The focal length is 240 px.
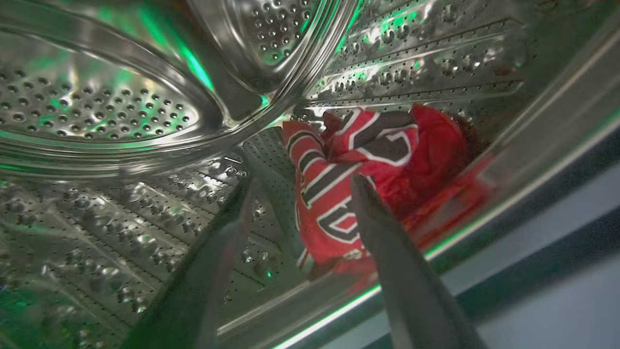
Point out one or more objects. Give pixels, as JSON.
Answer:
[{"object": "perforated steel drum", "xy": [97, 112]}, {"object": "red lettered jersey", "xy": [388, 145]}]

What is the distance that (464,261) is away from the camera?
117 mm

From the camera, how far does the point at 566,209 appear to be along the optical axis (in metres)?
0.098

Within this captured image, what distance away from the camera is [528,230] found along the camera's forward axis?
10.6 cm

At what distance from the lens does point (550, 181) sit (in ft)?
0.329
